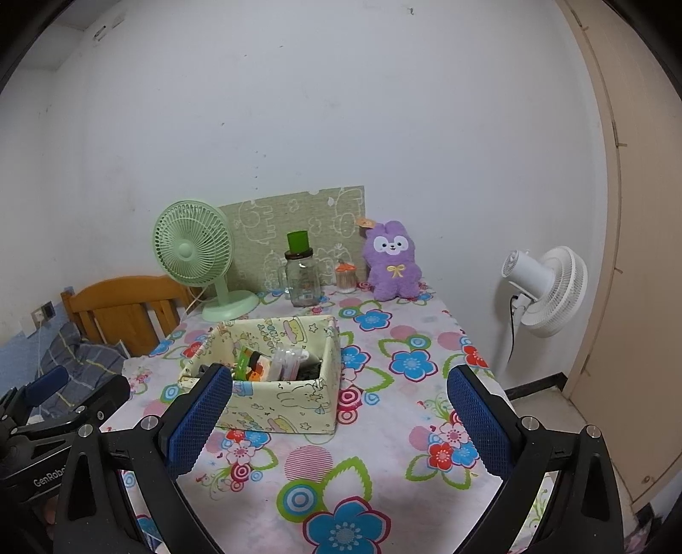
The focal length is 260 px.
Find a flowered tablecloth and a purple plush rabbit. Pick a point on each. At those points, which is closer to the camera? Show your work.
Flowered tablecloth: pixel (384, 426), depth ≈ 30.6 cm
Purple plush rabbit: pixel (394, 260), depth ≈ 64.2 cm
Compare the depths: 30.6 < 64.2
Answer: flowered tablecloth
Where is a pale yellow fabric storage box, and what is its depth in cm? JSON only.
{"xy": [290, 399], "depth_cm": 27.3}
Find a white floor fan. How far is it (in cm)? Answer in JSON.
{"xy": [546, 290], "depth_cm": 58.6}
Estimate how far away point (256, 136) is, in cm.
62.9
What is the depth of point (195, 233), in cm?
51.3
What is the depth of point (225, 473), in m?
0.246
